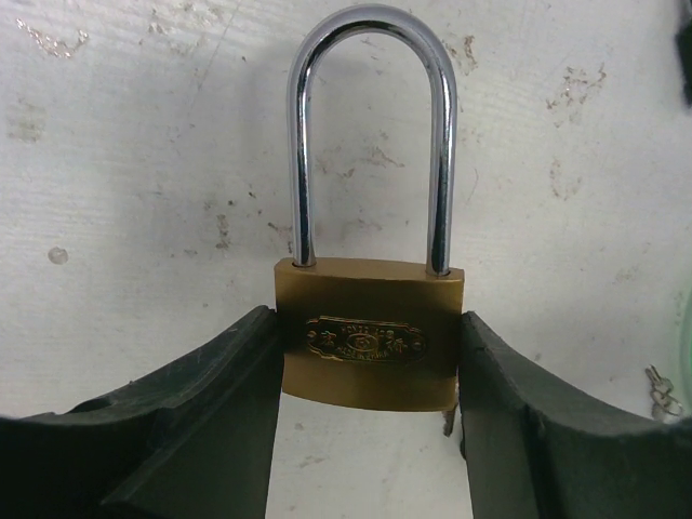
Not the pixel distance, the real one: how far is the brass padlock at (371, 346) from pixel (456, 28) in mm? Answer in a sentence.
From the brass padlock at (371, 346) to pixel (456, 28) it is 148 mm.
distance camera pixel (663, 391)
Give it in mm. Answer in a sentence.
The estimated depth of pixel (663, 391) from the camera is 338 mm.
Distance of pixel (23, 282) from the lens in mm? Tell me briefly.
The distance between the lens and pixel (23, 282) is 190 mm.
How far away does pixel (456, 28) sit from the point where this was shot in mm? Tell me briefly.
Pixel (456, 28) appears at a camera distance of 202 mm.
is pixel (122, 45) nearer to camera compared to the brass padlock at (371, 346)
Reply YES or NO.
NO
From where this photo was taken, how far away is pixel (368, 211) in mm? Answer in a sentence.
From where the picture was taken, pixel (368, 211) is about 220 mm away.
Distance, pixel (663, 391) to pixel (368, 211) in mm? Tell me briefly.
Straight-line distance, pixel (663, 391) to pixel (368, 211): 290 mm.
Could you estimate how far pixel (24, 22) is from the camera in mm? Answer in a sentence.
As far as I can tell, pixel (24, 22) is 163 mm from the camera.
